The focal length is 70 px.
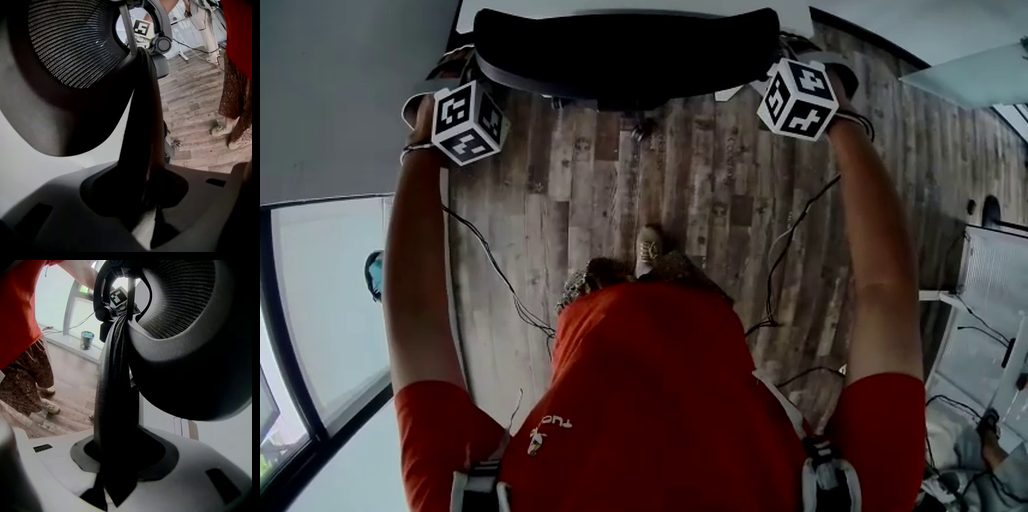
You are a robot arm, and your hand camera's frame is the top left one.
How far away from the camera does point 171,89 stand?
43.42 inches

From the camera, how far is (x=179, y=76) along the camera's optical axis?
1.049 metres

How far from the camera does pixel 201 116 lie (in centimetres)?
64.9

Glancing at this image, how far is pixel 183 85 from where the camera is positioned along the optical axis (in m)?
0.943

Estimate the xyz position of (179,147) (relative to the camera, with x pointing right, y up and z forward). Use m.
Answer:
(0.655, -0.263, 0.767)

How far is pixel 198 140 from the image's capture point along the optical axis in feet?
2.009

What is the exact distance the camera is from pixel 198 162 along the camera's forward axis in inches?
21.49

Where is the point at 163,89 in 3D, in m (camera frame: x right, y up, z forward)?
(0.709, 0.698, 1.226)

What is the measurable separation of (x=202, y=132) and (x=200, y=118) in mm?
177

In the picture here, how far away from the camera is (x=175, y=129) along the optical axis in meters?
0.872

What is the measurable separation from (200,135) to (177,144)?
30.3 cm

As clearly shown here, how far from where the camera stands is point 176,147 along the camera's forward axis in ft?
2.599

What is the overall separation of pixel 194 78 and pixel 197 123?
0.831m

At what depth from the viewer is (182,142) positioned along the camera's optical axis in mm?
761

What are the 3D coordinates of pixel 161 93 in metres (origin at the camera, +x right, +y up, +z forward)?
(0.659, 0.627, 1.245)

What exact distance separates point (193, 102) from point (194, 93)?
16.4 cm
